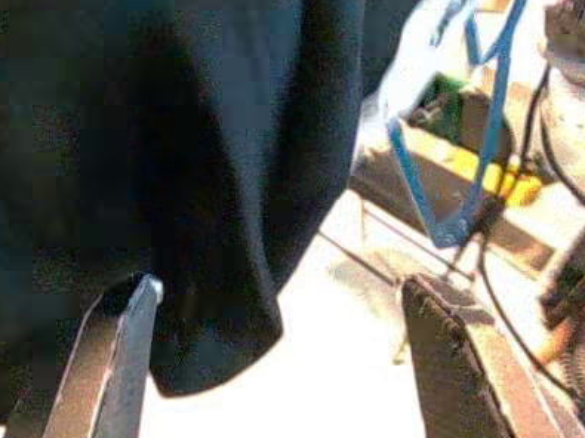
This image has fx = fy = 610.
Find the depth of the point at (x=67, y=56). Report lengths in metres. 0.092
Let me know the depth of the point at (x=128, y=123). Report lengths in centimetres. 10.2
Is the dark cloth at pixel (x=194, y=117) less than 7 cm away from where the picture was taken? No.
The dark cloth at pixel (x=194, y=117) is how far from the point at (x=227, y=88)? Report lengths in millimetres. 8
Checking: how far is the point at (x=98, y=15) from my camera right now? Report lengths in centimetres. 9.0
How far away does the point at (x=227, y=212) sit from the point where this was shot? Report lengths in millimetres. 110
